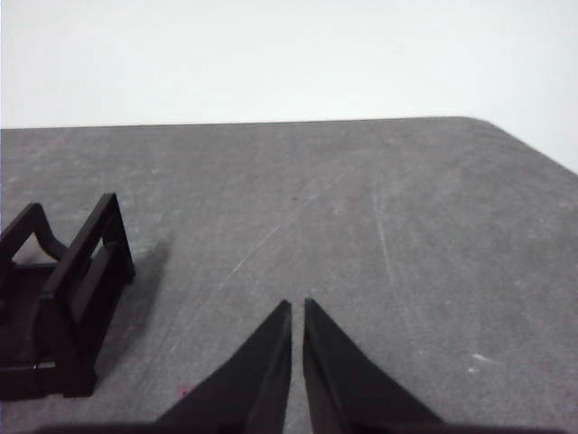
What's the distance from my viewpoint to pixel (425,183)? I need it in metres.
approximately 0.507 m
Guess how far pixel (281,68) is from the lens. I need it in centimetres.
approximately 66.5 cm
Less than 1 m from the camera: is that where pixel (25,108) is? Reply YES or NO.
YES
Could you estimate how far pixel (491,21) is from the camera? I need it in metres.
approximately 0.655 m
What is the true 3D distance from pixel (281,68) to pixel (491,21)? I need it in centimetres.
approximately 34.5 cm
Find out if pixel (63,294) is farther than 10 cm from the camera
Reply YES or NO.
YES
